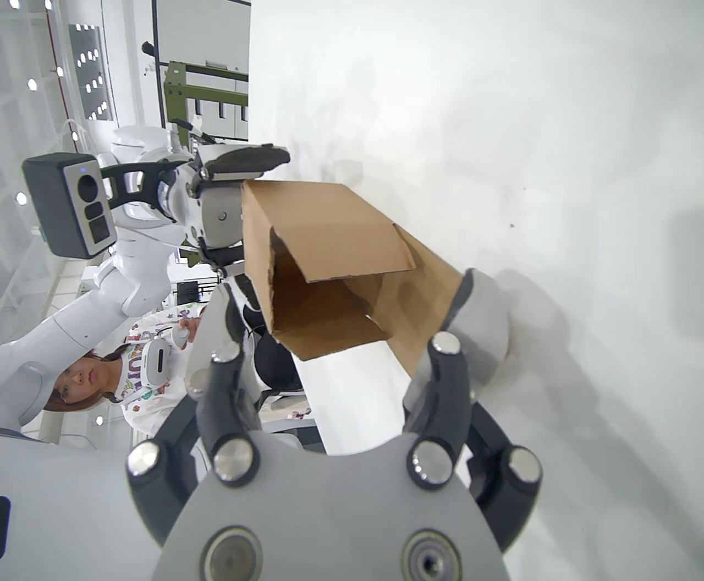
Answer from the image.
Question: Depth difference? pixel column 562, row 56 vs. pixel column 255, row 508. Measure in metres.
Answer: 0.028 meters

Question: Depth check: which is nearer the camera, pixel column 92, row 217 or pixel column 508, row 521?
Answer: pixel column 508, row 521

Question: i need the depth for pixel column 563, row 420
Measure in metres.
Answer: 0.090 meters

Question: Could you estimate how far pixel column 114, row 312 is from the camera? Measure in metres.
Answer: 0.465 meters

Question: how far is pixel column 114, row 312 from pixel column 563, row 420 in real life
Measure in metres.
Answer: 0.631 meters

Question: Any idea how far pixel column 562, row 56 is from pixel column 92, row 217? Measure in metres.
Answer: 0.262 meters

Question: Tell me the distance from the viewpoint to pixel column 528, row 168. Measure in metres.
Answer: 0.093 meters

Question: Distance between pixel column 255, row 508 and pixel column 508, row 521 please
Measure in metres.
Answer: 0.058 meters

